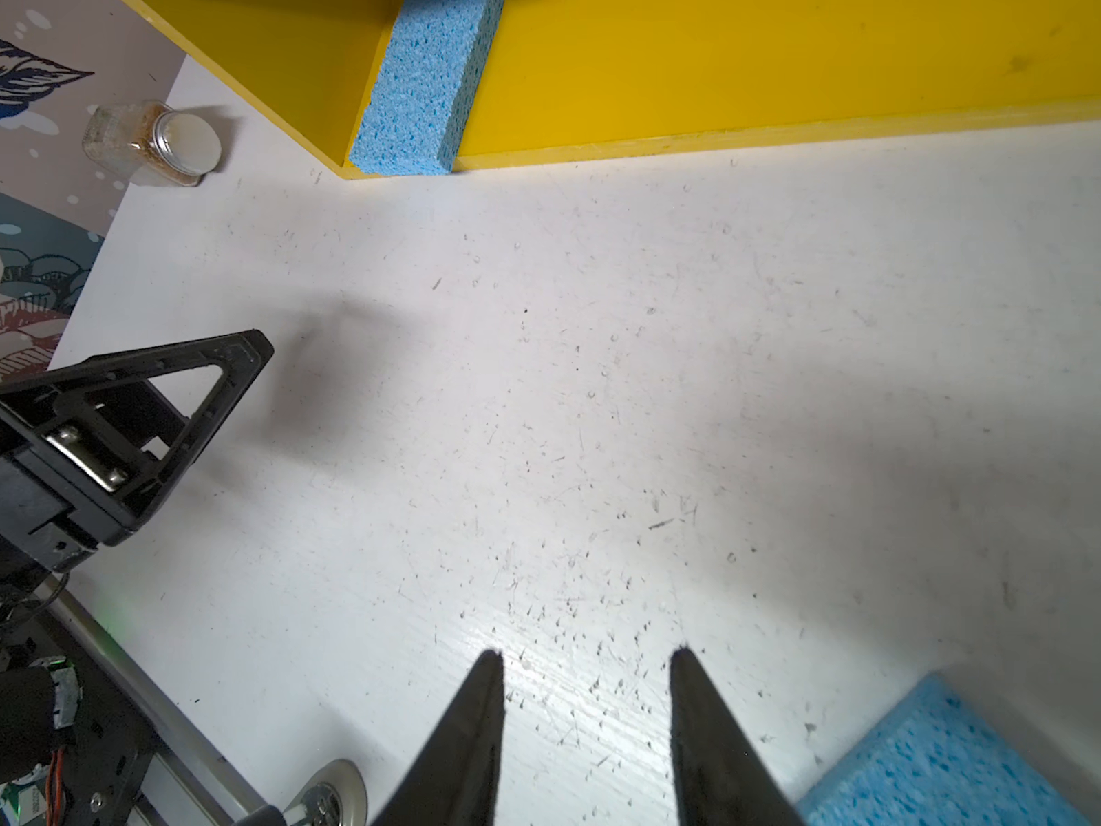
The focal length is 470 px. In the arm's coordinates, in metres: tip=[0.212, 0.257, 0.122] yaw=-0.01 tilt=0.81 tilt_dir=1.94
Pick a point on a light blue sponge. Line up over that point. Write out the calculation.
Light blue sponge: pixel (424, 90)
Where the gripper would land: (679, 605)
Offset right in the picture: about -0.135 m
Offset up in the picture: about 0.277 m
Picture right, in the arm's axes = (cos(yaw), sin(yaw)) = (cos(-0.01), sin(-0.01)) = (1.000, -0.010)
Picture up, in the arm's axes = (-sin(yaw), cos(yaw)) = (0.010, 1.000)
Move = offset right * picture right + offset up * picture up = -0.135 * (1.000, -0.010) + 0.277 * (0.010, 1.000) = (-0.132, 0.278) m
Goal = tip + move = (0.212, 0.257) + (-0.132, 0.278) = (0.080, 0.535) m
Length of the move = sqrt((-0.132)^2 + 0.278^2) = 0.308 m
Lined up before moving (within 0.02 m)? 0.308 >= 0.02, so no
